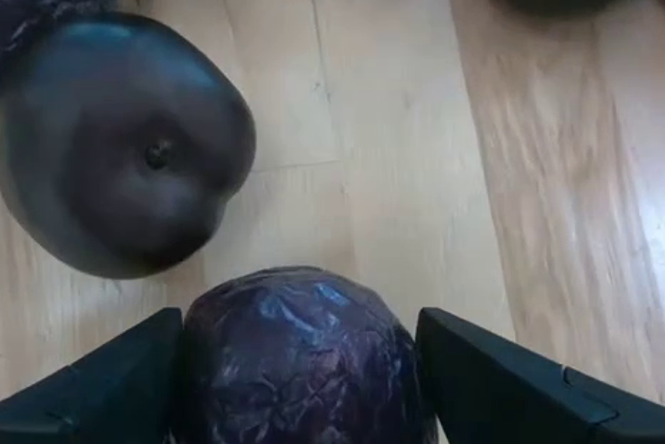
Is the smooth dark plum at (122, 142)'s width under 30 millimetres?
no
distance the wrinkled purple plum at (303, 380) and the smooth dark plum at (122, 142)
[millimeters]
55 millimetres
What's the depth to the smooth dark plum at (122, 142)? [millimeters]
87 millimetres
